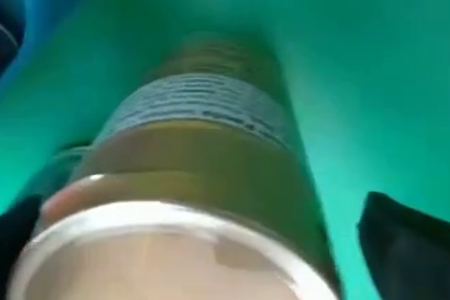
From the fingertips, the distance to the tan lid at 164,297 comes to 3.8 centimeters.
